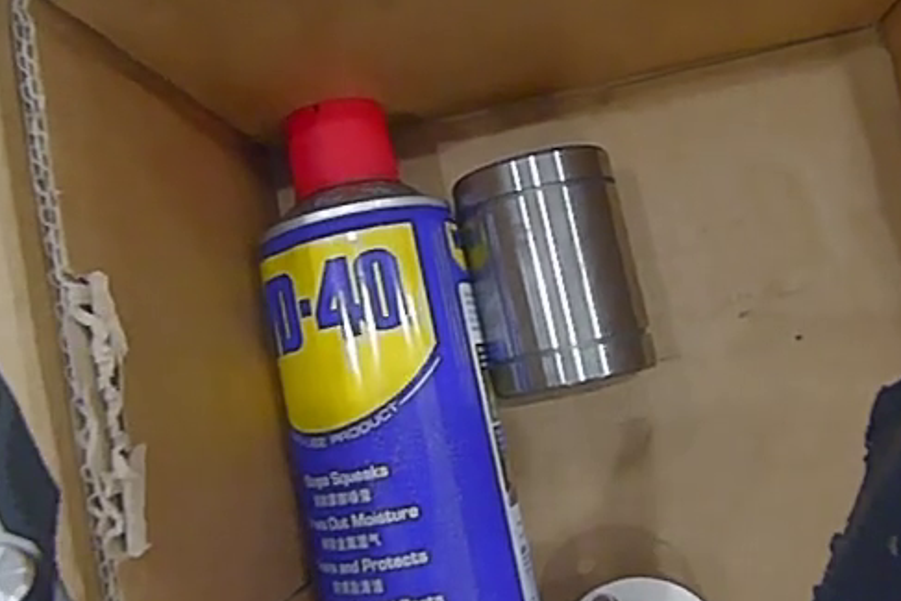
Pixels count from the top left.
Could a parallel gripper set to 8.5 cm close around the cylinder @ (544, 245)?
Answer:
Yes.
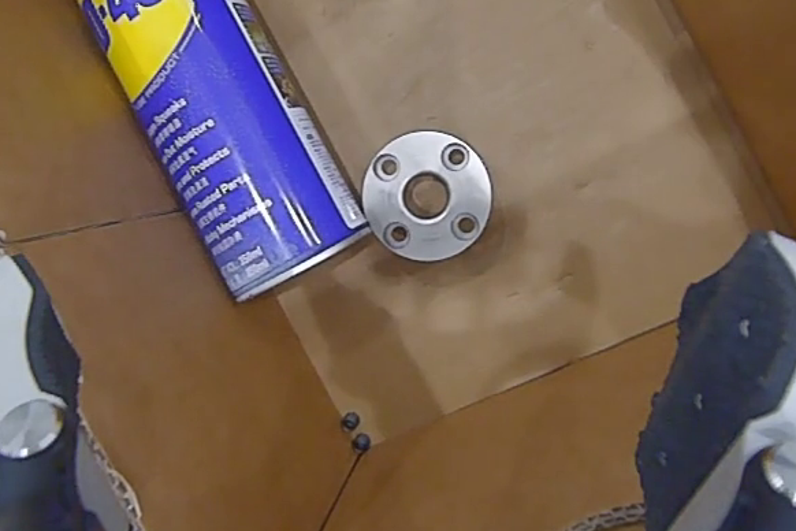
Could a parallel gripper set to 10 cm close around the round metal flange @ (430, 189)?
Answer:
Yes.
